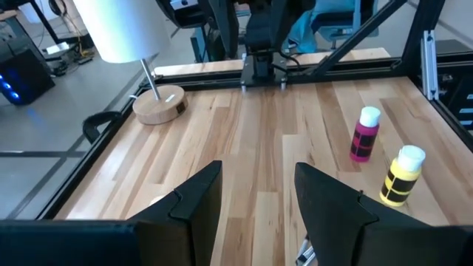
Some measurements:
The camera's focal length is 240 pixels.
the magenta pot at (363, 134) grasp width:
3 centimeters.
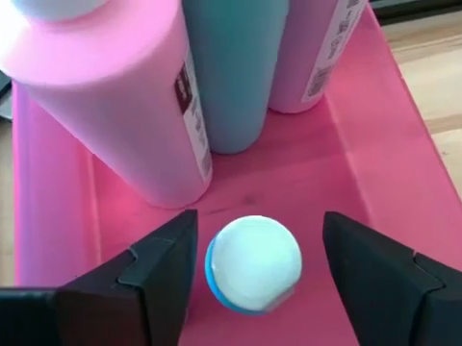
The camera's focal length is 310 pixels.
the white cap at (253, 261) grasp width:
3 centimeters.
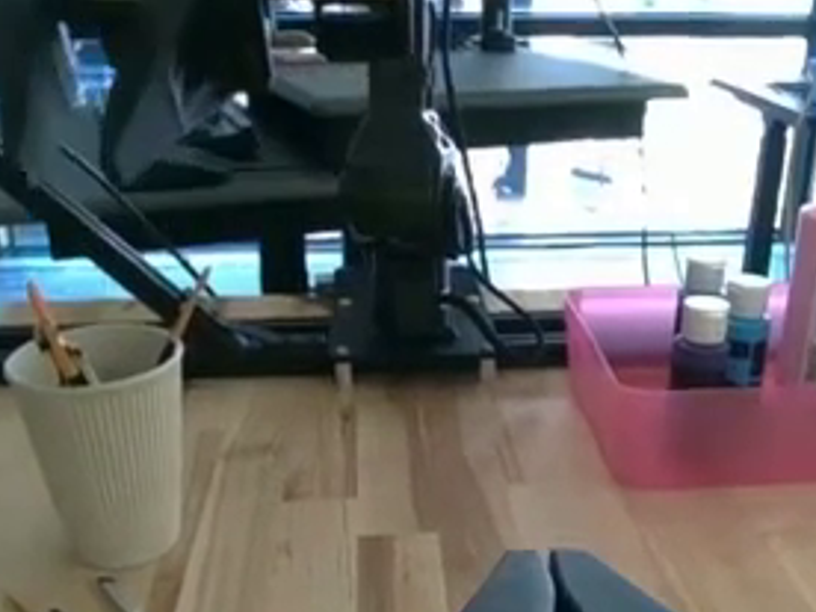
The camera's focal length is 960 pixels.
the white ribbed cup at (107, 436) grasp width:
7 centimeters.
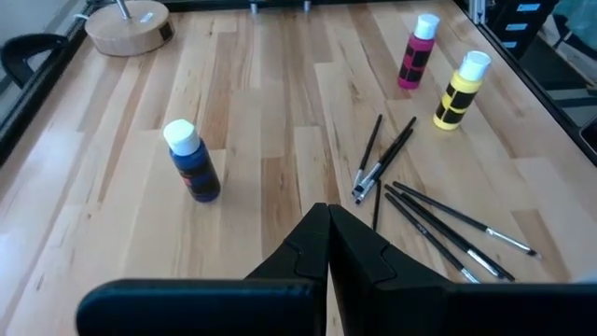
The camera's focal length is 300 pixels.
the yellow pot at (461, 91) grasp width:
3 centimeters.
